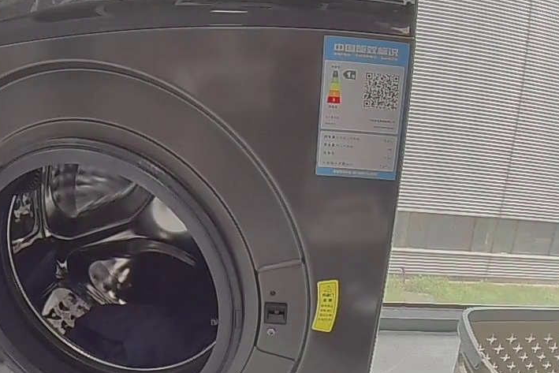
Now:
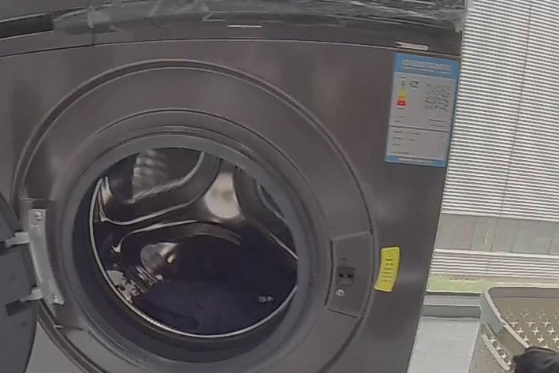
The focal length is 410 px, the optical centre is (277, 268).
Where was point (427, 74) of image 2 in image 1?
[368, 61]
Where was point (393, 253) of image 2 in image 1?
[331, 287]
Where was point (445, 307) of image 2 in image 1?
[433, 321]
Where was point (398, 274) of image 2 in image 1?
[341, 309]
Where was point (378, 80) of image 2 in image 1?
[304, 73]
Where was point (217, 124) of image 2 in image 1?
[114, 134]
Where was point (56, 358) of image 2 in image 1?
out of view
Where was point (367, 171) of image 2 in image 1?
[292, 187]
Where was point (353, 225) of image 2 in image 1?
[280, 252]
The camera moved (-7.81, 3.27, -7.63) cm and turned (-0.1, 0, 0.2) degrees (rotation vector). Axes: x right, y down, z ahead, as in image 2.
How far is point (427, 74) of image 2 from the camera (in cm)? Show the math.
In image 1: (368, 61)
Lens distortion: too large to triangulate
Depth by eye ≈ 36.0 cm
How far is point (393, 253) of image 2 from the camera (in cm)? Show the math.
In image 1: (331, 287)
Lens distortion: small
With the camera's turn undone = (331, 287) rotated by (0.1, 0, -0.2) degrees = (331, 286)
Shift in x = 331 − 393 = -62 px
Pixels from centre = 331 − 277 = 54 px
Depth = (focal length × move right − pixels from centre × move ahead) ÷ shift = (410 × (-7.81) − 54 × (-7.63)) ÷ (-62) = (-3202.1 − (-412.02)) ÷ (-62) = -2790.08 ÷ (-62) = 45.0 cm
